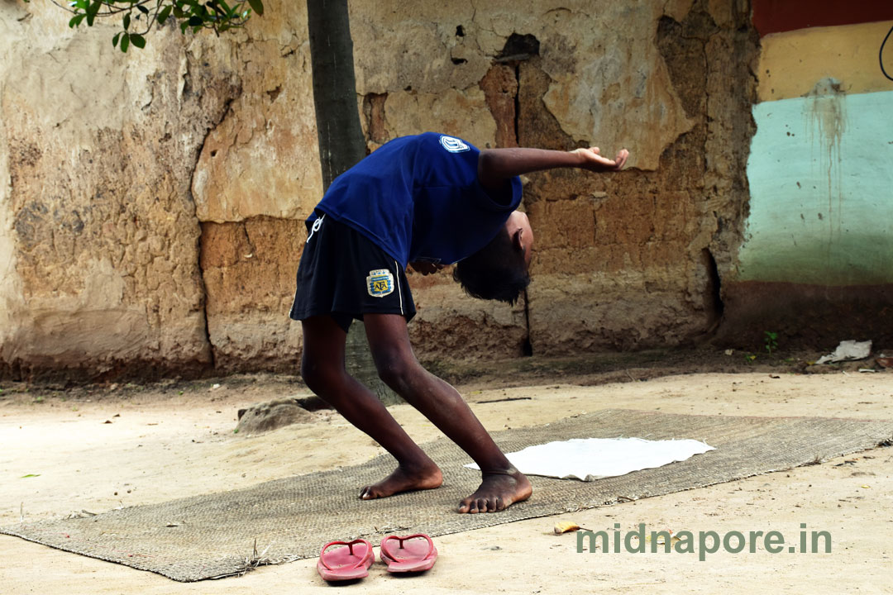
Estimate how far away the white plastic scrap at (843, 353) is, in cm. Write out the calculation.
Opposite edges: (816, 360), (870, 353)
Actual size ≈ 34.6 cm
Size in the image = √((870 − 816)² + (360 − 353)²) = 54 px
Focal length ≈ 870 px
Depth = focal length × actual size ÷ size in the image = 870 × 34.6 ÷ 54 = 557.4 cm
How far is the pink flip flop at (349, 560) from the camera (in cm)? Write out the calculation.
Opposite edges: (318, 560), (374, 560)
Actual size ≈ 13.0 cm
Size in the image = 374 − 318 = 56 px
Depth = focal length × actual size ÷ size in the image = 870 × 13.0 ÷ 56 = 202.0 cm
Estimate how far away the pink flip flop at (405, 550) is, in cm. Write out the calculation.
Opposite edges: (380, 553), (437, 553)
Actual size ≈ 13.3 cm
Size in the image = 437 − 380 = 57 px
Depth = focal length × actual size ÷ size in the image = 870 × 13.3 ÷ 57 = 203.0 cm
